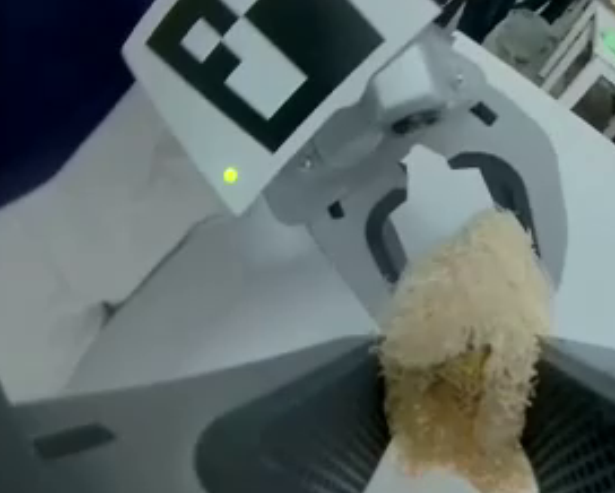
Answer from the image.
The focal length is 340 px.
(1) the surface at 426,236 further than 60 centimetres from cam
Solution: No.
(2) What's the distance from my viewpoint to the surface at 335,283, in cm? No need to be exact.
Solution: Looks like 29 centimetres.
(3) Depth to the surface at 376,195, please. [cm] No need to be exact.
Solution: Estimated at 15 centimetres.
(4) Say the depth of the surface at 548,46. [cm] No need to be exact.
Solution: Looks like 194 centimetres.
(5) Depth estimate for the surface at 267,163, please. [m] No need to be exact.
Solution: 0.11 metres.
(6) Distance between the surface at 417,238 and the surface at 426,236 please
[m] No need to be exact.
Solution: approx 0.01 metres
